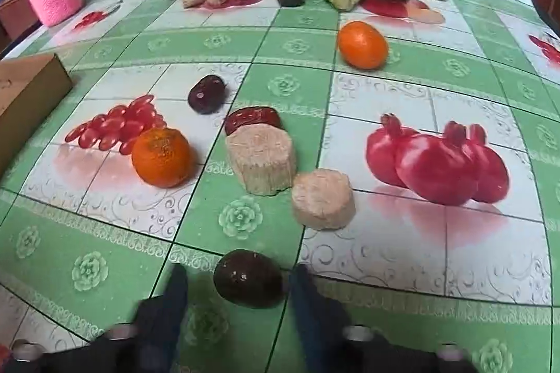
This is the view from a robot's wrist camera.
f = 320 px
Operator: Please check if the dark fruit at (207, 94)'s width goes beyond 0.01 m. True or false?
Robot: True
